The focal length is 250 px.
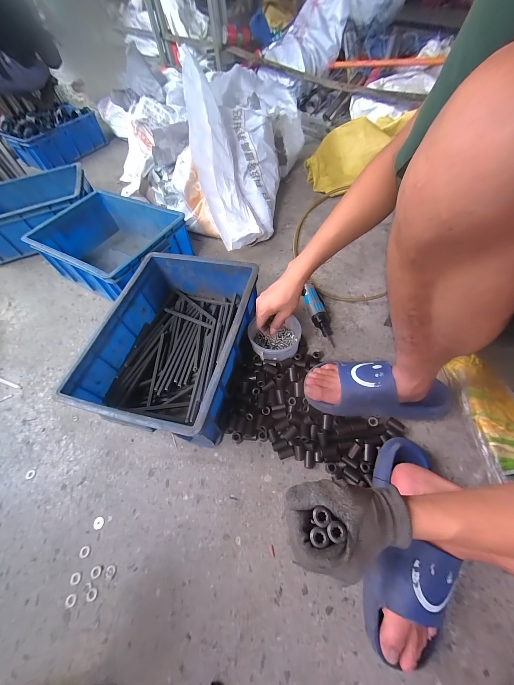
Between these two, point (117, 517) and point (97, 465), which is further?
point (97, 465)

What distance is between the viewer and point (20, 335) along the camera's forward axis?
0.739m

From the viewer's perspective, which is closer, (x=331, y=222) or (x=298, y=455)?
(x=331, y=222)

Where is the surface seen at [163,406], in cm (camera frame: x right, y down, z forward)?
(-19.9, 13.7, 53.4)

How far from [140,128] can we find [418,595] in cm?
137.2

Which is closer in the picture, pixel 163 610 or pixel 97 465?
pixel 163 610

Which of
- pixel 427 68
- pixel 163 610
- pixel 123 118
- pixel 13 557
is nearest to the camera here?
pixel 163 610

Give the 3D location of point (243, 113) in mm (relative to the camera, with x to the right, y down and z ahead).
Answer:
(-45, -749, 818)

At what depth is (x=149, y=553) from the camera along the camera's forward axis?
439 mm

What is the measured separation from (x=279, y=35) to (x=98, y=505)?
99.73 inches

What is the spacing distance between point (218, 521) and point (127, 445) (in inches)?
9.73

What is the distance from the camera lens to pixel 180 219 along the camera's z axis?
715mm

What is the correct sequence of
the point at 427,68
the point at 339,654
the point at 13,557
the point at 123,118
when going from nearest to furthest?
the point at 339,654 → the point at 13,557 → the point at 427,68 → the point at 123,118

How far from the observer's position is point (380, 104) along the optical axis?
3.666 feet

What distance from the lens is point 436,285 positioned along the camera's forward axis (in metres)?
0.219

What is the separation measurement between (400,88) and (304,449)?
1603 millimetres

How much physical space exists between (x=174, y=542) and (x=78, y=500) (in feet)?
0.704

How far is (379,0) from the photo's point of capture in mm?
1381

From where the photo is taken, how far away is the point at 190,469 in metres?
0.503

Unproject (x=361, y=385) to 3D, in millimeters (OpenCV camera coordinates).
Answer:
(198, 80, 471)

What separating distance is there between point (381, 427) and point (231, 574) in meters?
0.373

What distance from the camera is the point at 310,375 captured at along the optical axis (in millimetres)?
515

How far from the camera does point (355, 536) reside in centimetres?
25.0
